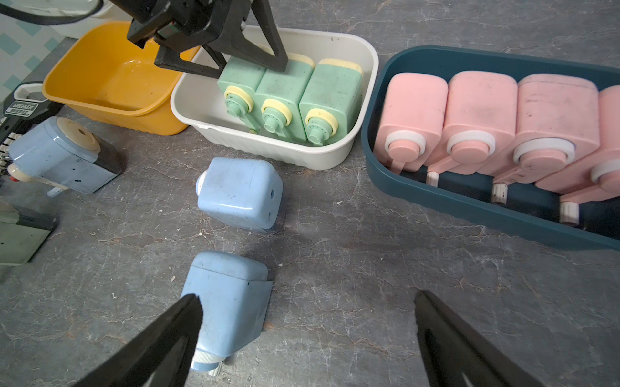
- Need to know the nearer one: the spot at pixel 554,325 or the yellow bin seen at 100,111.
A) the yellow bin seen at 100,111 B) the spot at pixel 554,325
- B
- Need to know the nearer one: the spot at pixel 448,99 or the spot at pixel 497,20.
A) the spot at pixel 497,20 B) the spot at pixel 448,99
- B
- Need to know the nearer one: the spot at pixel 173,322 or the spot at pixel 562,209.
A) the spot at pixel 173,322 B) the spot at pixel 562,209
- A
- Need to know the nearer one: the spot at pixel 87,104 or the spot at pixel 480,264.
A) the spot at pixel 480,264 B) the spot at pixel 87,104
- A
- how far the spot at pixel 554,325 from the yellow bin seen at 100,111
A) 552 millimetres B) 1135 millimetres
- A
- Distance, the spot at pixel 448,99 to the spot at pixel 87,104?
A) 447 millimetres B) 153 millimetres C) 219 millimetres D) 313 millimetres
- A
